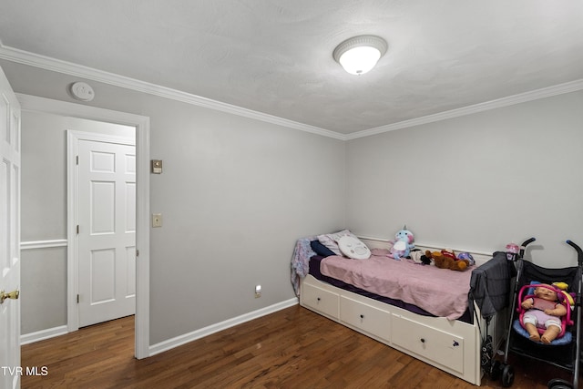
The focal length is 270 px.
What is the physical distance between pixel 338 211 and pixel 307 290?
1.28 metres

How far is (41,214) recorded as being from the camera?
2.66 meters

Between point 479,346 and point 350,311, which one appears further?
point 350,311

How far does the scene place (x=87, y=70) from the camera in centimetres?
207

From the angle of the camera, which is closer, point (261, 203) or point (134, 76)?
point (134, 76)

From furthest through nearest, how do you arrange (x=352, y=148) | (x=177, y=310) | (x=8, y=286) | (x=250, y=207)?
1. (x=352, y=148)
2. (x=250, y=207)
3. (x=177, y=310)
4. (x=8, y=286)

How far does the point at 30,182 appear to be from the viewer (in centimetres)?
261

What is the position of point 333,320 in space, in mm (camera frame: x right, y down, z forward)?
(480, 1425, 3090)

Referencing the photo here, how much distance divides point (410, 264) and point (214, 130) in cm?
255

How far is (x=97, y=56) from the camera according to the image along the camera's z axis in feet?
6.22

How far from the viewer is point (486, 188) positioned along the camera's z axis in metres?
2.82

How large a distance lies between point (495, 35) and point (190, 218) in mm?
2693

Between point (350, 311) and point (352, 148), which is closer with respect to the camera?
point (350, 311)

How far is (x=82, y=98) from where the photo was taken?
2.06m

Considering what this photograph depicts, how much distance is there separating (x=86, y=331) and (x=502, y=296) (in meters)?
4.01

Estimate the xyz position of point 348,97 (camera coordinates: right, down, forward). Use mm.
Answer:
(556, -943, 2660)

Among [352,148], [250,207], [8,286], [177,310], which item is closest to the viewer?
[8,286]

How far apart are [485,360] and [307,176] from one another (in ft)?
8.39

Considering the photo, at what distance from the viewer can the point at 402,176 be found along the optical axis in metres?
3.54

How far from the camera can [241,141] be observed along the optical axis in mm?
3021

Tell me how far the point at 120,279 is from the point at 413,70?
12.0 ft

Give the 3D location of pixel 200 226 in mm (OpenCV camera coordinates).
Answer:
(-904, 318, 2719)

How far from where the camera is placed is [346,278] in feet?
9.64
